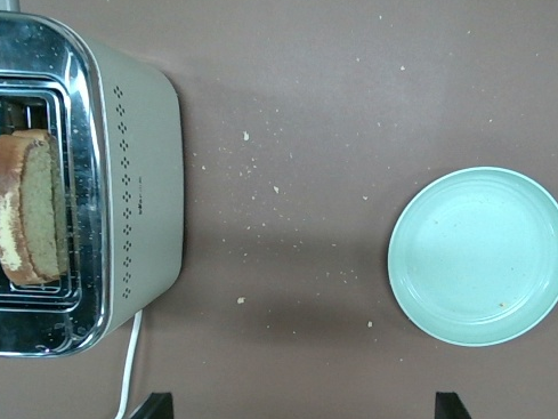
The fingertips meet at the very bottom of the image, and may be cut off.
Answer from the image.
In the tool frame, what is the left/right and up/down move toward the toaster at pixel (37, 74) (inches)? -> 7.4 to the left, then 6.2 up
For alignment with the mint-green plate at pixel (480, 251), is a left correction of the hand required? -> Nope
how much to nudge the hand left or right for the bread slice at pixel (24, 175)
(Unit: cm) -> 17.9 to the left
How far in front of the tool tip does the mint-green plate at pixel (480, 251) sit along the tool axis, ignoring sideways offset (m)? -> 0.332
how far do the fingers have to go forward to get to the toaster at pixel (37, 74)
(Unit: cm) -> 14.3
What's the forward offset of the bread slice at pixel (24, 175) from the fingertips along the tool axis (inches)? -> 4.4
